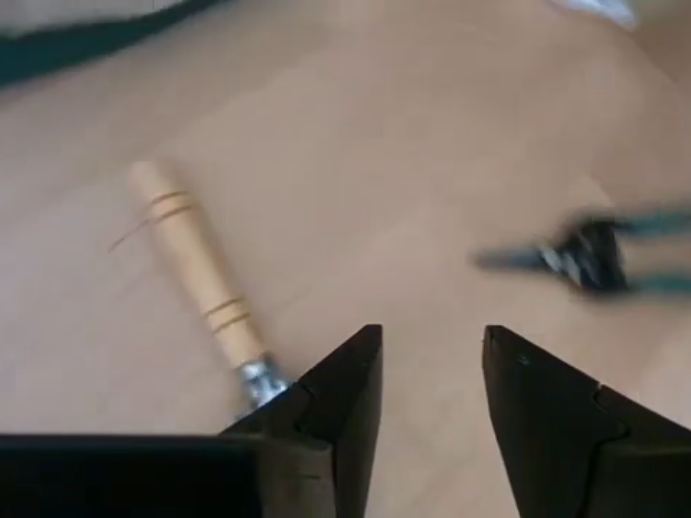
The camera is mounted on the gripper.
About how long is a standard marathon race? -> About 42.2 kilometres
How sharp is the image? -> It is blurry, especially toward the right side.
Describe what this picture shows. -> A dark two-fingered gripper is held over a tan surface with a wooden-handled tool on the left and a blurry tool with teal handles on the right.
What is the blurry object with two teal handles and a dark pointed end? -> It looks like pruning snips or pliers.
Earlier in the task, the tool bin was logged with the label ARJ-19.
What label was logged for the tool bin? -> ARJ-19
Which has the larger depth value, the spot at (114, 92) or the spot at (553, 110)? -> The spot at (553, 110) lies farther out.
